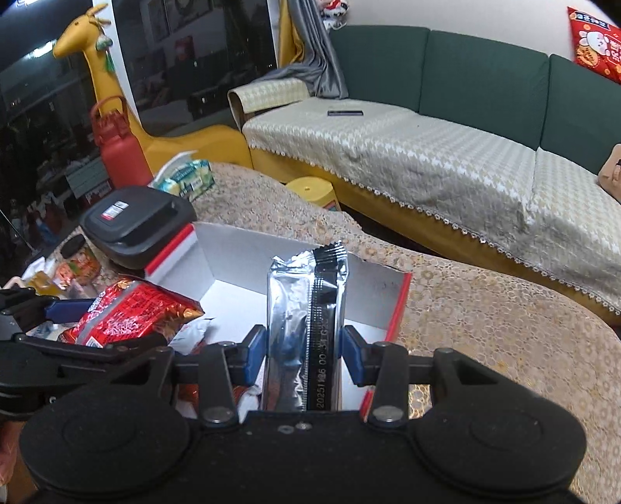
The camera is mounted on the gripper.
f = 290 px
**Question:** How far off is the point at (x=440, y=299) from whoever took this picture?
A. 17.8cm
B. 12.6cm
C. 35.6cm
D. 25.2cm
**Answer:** C. 35.6cm

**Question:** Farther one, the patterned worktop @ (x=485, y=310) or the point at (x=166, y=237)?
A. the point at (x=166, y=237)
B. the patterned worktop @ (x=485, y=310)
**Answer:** A. the point at (x=166, y=237)

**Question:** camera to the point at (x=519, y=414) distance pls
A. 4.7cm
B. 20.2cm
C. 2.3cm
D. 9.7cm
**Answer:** A. 4.7cm

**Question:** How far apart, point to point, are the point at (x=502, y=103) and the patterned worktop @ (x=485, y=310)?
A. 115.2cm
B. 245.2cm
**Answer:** A. 115.2cm

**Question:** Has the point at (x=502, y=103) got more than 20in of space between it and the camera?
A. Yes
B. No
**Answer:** A. Yes

